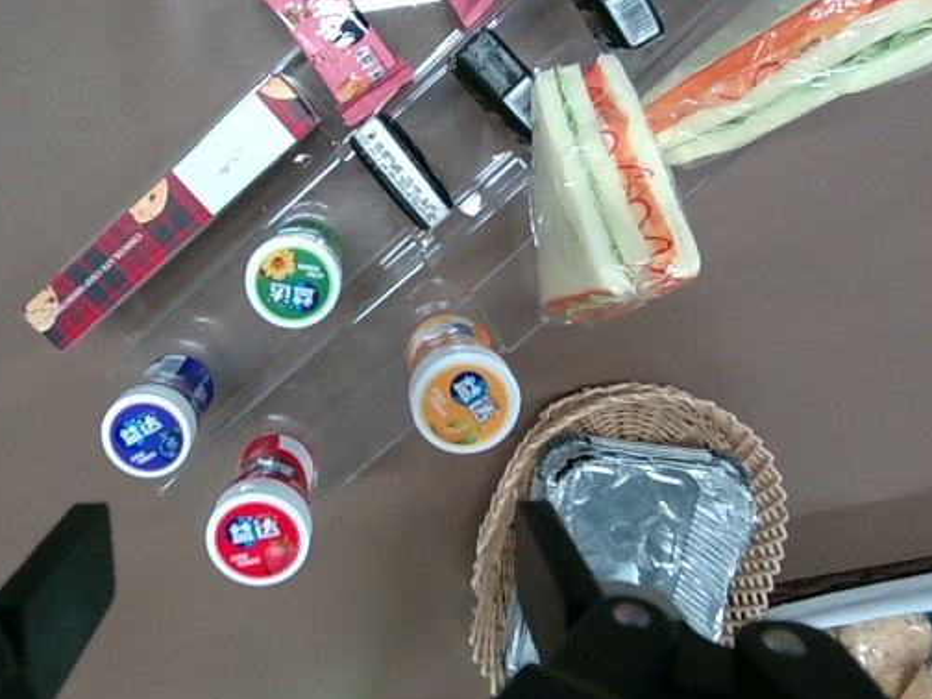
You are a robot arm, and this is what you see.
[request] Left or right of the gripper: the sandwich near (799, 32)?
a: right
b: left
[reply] a: right
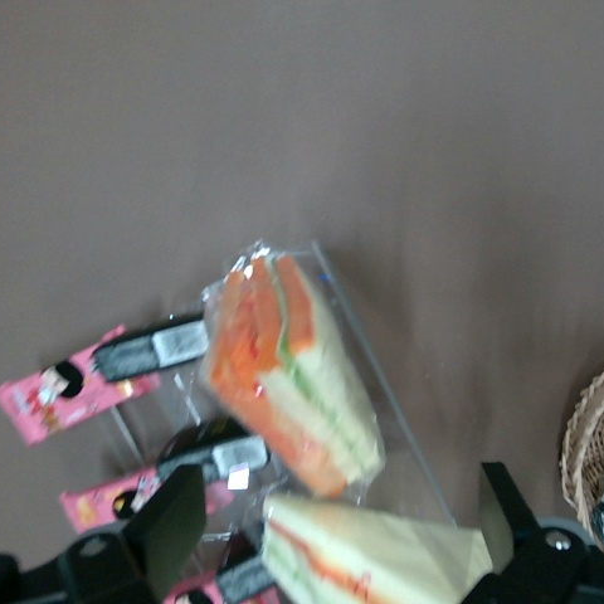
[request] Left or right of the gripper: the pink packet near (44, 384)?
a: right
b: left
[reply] b: left
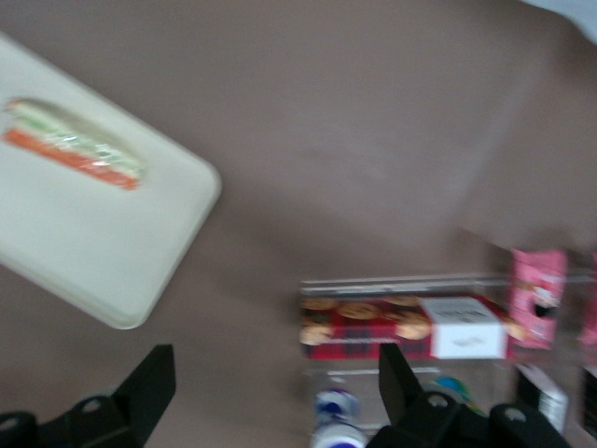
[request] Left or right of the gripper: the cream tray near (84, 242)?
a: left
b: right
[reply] a: left
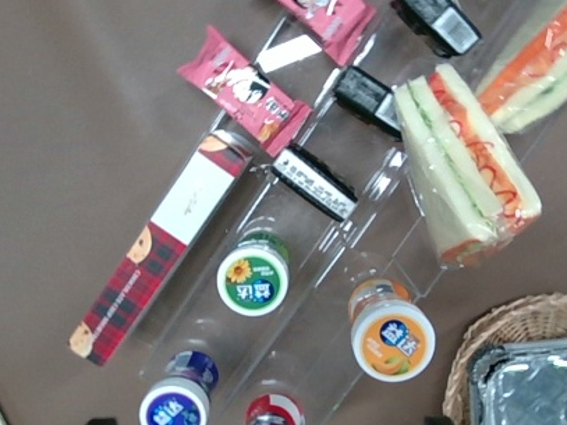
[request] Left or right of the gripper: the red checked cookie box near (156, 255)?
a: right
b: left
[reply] b: left
